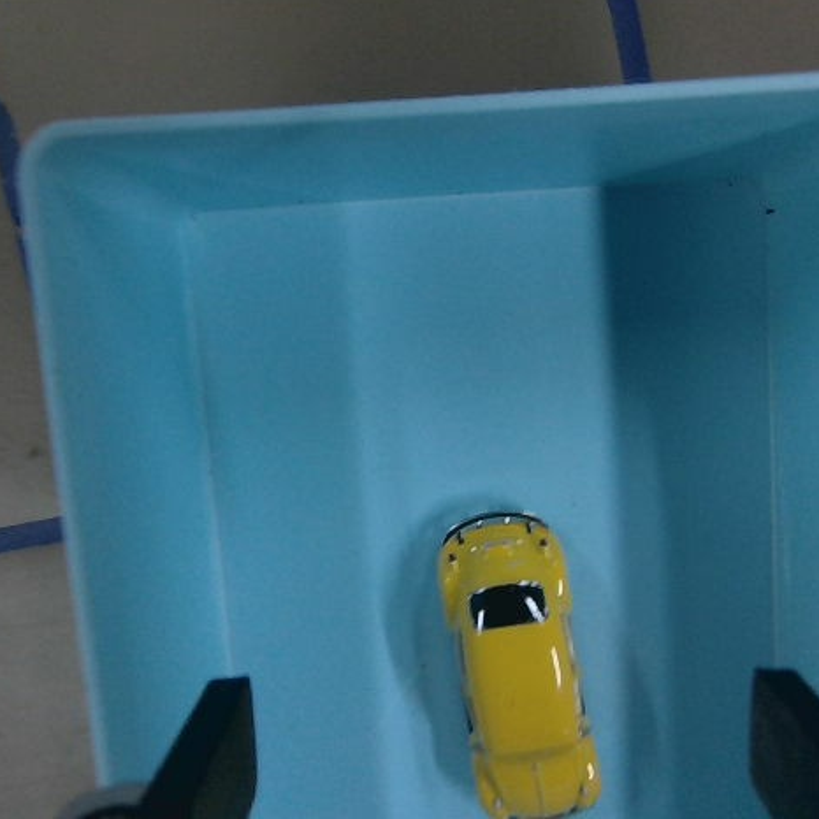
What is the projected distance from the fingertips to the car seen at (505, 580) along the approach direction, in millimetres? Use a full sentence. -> Counting only the direction the gripper points, the car seen at (505, 580) is ahead of the jaw tips by 125 mm.
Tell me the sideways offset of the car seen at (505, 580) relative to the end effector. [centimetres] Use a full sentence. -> The lateral offset of the car seen at (505, 580) from the gripper fingertips is 1.2 cm to the right.
